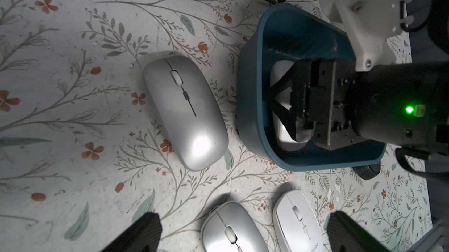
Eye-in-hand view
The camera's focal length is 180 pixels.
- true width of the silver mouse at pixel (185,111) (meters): 0.056
